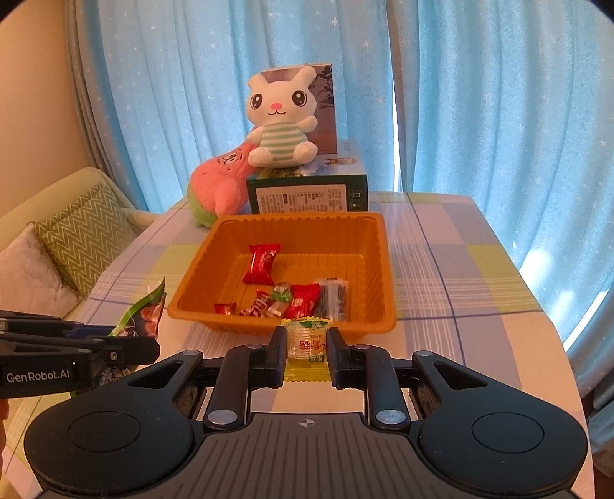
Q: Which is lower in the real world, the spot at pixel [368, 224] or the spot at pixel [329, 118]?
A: spot at pixel [368, 224]
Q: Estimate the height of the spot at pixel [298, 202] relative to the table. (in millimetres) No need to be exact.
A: 78
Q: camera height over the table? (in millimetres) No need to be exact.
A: 292
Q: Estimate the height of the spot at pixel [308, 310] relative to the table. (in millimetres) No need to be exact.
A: 26
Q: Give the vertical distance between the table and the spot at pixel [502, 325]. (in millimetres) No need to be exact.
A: 0
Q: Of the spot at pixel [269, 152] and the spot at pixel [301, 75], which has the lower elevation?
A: spot at pixel [269, 152]
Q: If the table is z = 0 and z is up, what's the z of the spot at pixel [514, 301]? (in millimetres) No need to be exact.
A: 0
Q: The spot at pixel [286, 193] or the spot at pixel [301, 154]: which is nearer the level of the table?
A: spot at pixel [286, 193]
